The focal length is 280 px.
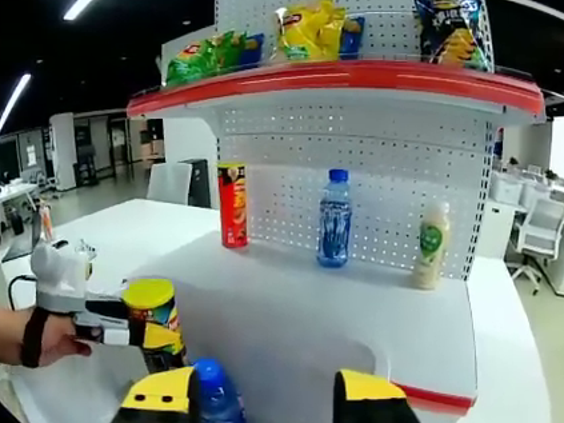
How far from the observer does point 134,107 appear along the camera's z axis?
1.589ft

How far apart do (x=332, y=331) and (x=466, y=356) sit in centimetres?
22.8

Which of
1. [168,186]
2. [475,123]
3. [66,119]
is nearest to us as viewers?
[475,123]

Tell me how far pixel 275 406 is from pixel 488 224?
237.3 cm

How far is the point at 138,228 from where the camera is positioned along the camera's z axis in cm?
131.7

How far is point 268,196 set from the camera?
0.743 m

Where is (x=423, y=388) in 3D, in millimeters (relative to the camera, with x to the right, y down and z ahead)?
(185, 220, 272)

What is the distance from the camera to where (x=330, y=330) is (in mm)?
314

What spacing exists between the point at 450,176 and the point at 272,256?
439 mm

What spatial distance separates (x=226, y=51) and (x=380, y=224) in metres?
0.521

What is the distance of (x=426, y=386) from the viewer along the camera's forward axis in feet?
0.904

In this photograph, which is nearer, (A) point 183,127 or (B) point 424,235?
(B) point 424,235

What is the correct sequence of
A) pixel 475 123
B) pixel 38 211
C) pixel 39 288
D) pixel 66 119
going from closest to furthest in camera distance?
pixel 39 288 < pixel 475 123 < pixel 38 211 < pixel 66 119

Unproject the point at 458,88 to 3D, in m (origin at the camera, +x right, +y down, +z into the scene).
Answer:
(0.187, -0.134, 0.236)

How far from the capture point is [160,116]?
584 millimetres

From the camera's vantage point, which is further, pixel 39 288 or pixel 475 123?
pixel 475 123

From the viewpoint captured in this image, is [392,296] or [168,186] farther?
[168,186]

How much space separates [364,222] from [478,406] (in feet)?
1.603

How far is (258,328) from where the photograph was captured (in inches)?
13.71

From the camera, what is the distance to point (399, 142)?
55.1cm

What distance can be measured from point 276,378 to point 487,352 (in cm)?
52.7

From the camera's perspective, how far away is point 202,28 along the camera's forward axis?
2996 mm

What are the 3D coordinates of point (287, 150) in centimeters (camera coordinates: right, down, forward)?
(1.4, -15.2, 68.4)
